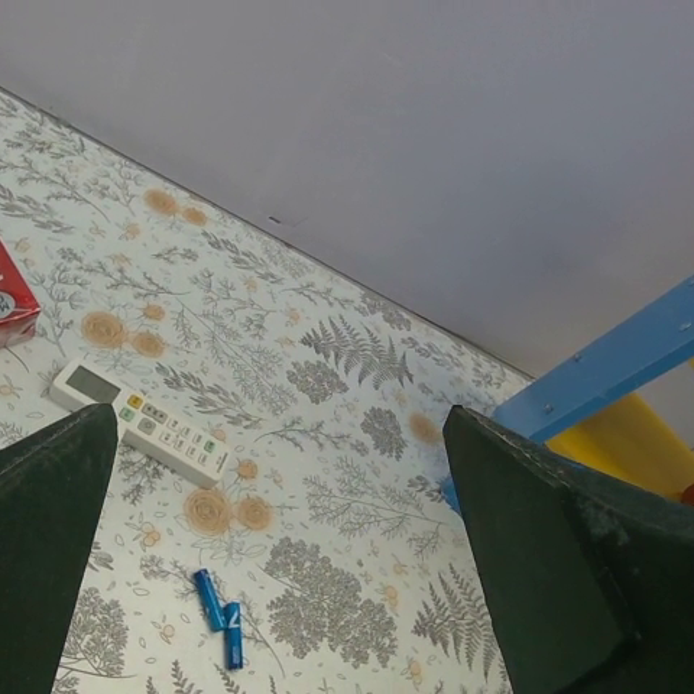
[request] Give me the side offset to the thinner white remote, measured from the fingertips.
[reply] left 10.5 cm
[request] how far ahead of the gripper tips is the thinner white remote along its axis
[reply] approx. 15.5 cm
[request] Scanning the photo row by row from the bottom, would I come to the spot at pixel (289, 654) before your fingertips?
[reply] yes
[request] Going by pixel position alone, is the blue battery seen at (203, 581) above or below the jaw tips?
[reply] below
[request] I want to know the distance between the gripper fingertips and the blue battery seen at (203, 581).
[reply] approx. 30.1 cm
